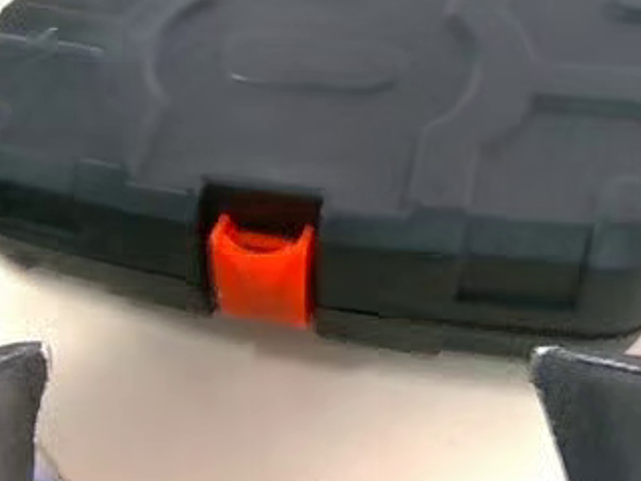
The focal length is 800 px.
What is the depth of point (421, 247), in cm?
21.0
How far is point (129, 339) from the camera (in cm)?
26.5
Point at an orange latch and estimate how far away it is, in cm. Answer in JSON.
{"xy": [261, 271], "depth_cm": 22.6}
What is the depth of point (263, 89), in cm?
24.2
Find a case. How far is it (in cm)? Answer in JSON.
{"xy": [421, 159], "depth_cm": 21.7}
